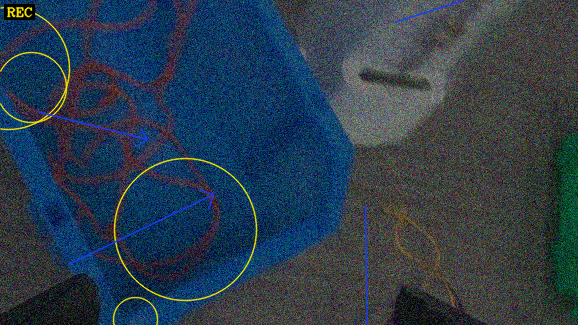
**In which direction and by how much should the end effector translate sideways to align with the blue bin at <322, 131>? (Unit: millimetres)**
38 mm right.

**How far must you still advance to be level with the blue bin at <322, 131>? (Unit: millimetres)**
125 mm.

